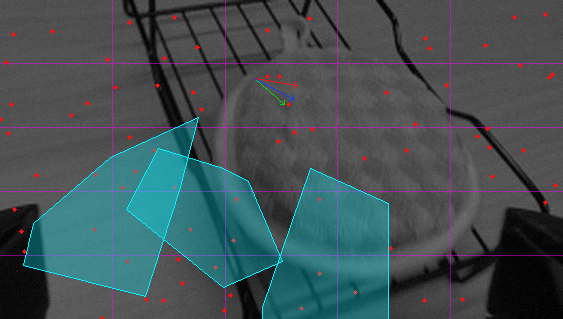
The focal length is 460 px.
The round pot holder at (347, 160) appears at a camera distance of 192mm.
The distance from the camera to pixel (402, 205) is 186mm.
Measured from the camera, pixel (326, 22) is 353mm away.
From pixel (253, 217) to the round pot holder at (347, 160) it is 44mm.
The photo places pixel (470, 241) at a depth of 261mm.
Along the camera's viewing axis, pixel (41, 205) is 220mm out.
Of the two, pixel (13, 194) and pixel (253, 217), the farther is pixel (13, 194).
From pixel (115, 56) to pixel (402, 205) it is 204mm.
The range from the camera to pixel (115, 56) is 292mm.
